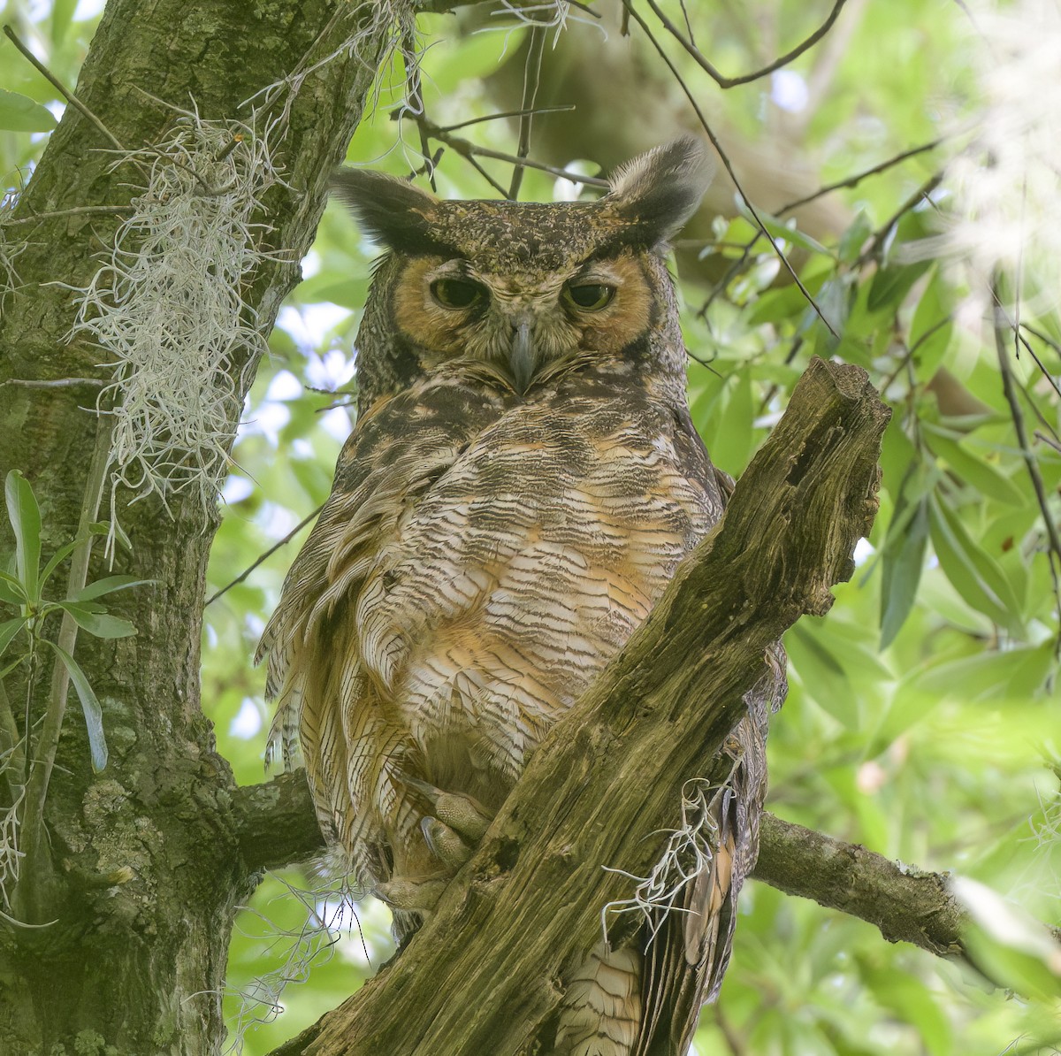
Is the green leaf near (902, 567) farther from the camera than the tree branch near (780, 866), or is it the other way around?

The green leaf

